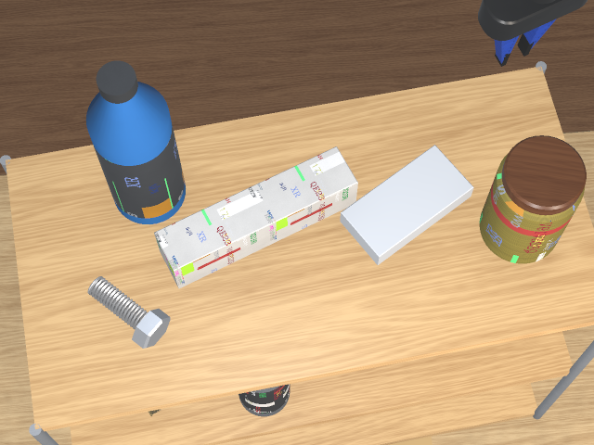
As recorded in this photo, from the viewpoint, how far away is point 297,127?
1.076 metres

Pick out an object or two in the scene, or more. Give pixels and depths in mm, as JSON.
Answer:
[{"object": "bottle", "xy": [135, 146], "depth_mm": 899}, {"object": "box", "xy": [257, 217], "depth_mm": 988}]

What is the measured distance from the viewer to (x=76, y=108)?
7.233ft

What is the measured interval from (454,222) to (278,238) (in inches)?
6.34

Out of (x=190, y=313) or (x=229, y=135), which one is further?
(x=229, y=135)

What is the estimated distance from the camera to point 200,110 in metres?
2.203

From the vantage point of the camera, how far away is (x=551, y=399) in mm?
1269

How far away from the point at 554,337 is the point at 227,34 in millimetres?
1254

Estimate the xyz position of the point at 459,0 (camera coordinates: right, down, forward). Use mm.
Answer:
(329, -449, 2299)

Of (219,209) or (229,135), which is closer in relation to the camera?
(219,209)

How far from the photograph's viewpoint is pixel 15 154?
216.7 centimetres

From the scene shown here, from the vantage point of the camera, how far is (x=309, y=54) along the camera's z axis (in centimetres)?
225.1

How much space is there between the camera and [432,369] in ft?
3.864

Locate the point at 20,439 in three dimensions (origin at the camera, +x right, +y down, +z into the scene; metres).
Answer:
(-0.328, 0.258, 1.351)

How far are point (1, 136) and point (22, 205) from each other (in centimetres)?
118.9

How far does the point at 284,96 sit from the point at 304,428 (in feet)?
3.280

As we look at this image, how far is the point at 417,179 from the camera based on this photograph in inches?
40.56

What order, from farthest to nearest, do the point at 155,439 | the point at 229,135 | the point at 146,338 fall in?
1. the point at 155,439
2. the point at 229,135
3. the point at 146,338
